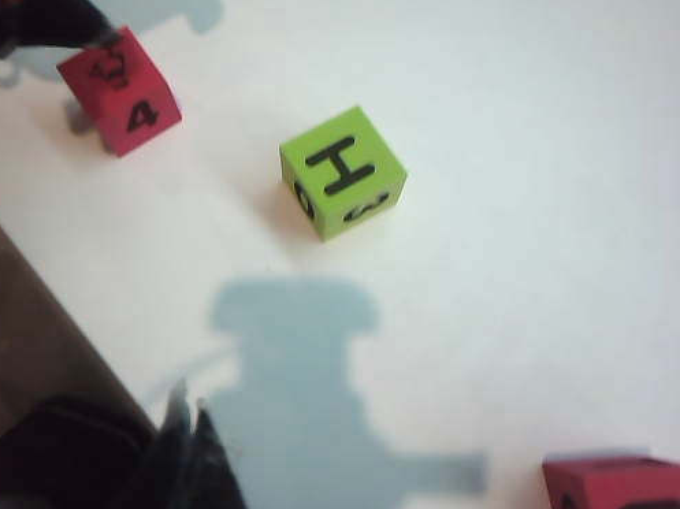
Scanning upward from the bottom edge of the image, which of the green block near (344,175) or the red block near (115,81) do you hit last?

The red block.

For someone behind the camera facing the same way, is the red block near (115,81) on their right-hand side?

No.

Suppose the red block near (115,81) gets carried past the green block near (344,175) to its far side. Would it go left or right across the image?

Right.

